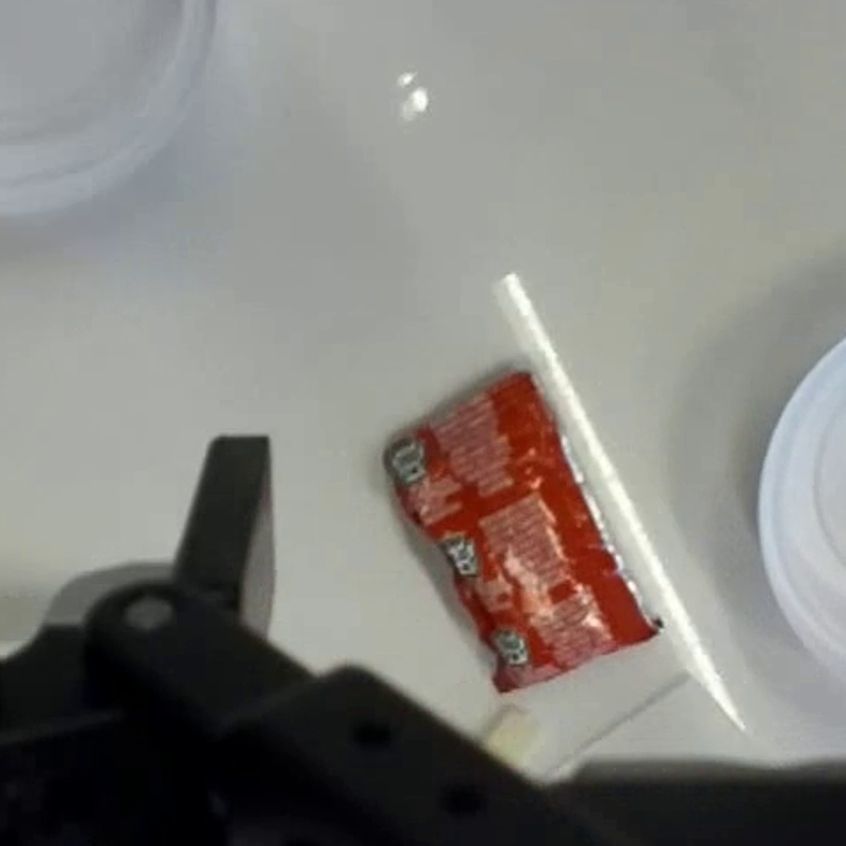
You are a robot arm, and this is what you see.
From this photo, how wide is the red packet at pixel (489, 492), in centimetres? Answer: 3.1
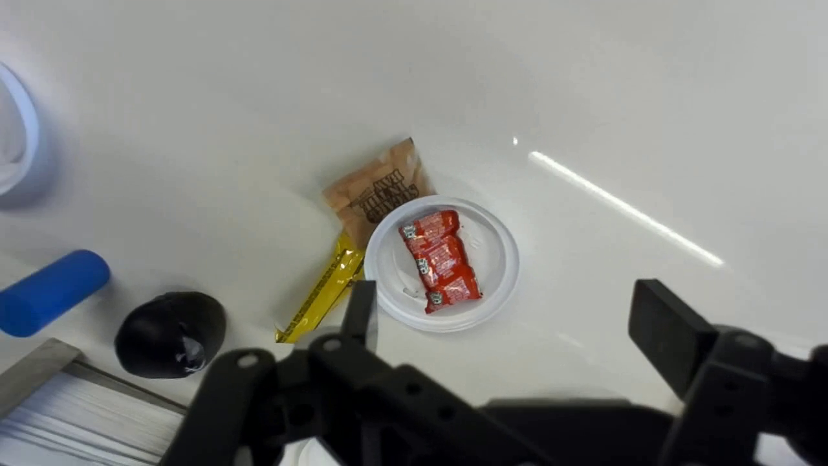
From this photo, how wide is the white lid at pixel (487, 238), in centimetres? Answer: 9.6
